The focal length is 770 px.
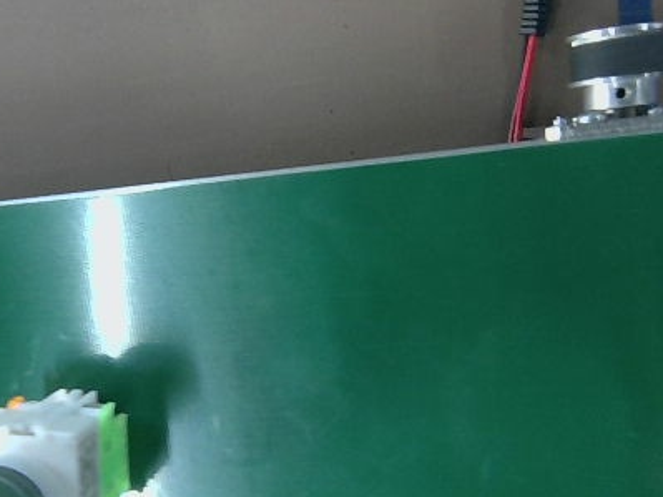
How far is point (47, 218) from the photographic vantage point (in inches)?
8.35

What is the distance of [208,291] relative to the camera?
0.687ft

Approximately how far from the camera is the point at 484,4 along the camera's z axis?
0.260m

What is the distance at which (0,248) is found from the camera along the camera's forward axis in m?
0.215

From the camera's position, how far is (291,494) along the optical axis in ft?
0.700

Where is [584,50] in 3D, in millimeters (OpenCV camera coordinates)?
(68, -54, 218)

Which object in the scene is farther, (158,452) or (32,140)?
(32,140)

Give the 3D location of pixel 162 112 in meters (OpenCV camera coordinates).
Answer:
(-0.061, -0.049, 0.276)

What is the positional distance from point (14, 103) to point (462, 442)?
0.662 ft

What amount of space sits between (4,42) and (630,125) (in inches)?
8.50

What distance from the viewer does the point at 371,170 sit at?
0.200m

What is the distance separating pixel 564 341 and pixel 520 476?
38 mm

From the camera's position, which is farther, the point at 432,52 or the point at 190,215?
the point at 432,52

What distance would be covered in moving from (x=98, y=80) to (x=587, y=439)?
7.94 inches

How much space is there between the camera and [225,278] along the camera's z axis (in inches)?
8.21

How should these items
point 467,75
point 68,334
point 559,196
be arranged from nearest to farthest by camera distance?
point 559,196
point 68,334
point 467,75

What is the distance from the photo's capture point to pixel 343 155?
10.67 inches

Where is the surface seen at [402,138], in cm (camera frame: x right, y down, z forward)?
(2.4, -3.7, 26.8)

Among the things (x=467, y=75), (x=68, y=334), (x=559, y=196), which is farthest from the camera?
(x=467, y=75)

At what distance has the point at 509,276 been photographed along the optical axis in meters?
0.200

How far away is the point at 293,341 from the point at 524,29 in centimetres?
12.9

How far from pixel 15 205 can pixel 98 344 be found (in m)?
0.046

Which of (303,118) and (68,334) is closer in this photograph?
(68,334)
